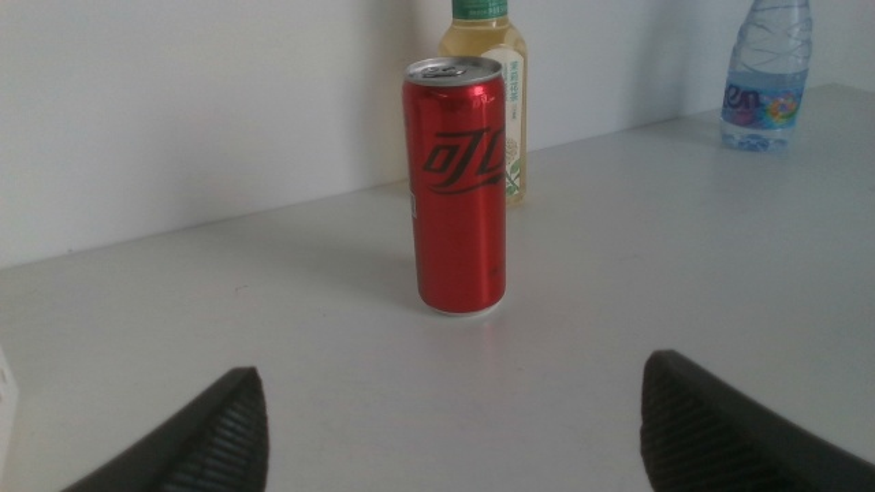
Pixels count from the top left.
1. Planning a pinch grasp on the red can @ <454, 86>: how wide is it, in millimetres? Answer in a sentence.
The red can @ <454, 86> measures 54 mm across.
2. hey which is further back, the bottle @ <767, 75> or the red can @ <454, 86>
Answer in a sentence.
Looking at the bottle @ <767, 75> and the red can @ <454, 86>, the one further back is the bottle.
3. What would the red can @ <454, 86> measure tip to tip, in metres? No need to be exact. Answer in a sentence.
Physically, the red can @ <454, 86> is about 0.15 m in length.
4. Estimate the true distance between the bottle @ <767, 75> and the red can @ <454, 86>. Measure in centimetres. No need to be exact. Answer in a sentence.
As the crow flies, the bottle @ <767, 75> to the red can @ <454, 86> is 39 cm.
